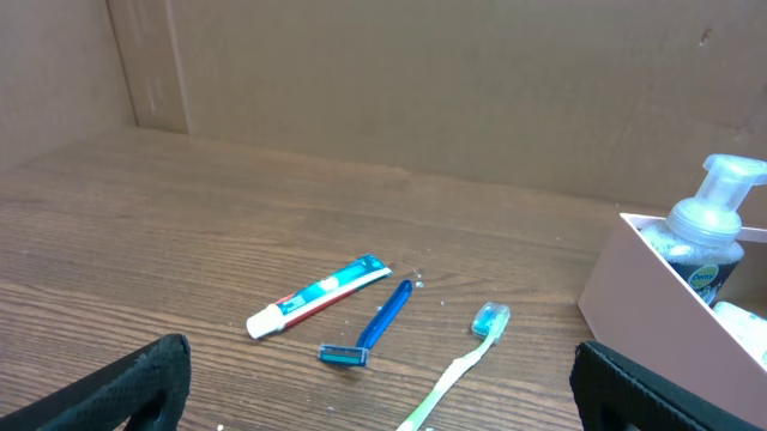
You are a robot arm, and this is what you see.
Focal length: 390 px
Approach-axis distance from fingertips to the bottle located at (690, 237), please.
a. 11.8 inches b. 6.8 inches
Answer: b.
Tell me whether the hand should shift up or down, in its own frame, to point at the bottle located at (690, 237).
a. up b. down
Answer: b.
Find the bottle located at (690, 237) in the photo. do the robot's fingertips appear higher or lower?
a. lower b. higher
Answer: a.
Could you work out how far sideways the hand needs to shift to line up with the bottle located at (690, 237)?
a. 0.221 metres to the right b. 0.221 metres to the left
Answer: a.
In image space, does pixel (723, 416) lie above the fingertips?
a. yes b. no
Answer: b.
